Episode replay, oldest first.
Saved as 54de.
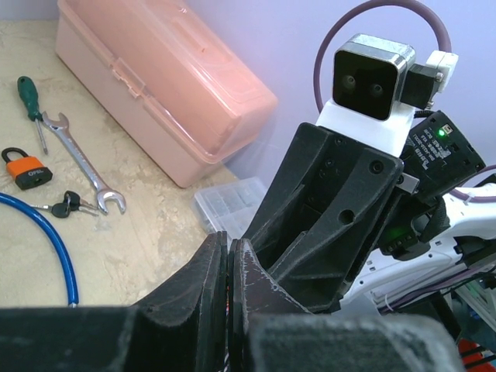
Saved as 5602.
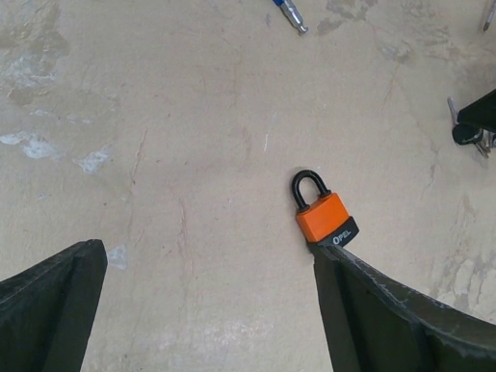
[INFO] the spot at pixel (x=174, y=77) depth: 0.316 m.
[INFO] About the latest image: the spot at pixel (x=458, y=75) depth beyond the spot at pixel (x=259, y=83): 0.122 m.
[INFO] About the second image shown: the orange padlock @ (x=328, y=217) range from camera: 0.353 m.
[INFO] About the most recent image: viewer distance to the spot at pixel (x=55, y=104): 0.276 m.
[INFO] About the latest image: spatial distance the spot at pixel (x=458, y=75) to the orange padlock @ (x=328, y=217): 0.258 m.
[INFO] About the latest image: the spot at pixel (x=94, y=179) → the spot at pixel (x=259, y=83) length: 0.159 m.
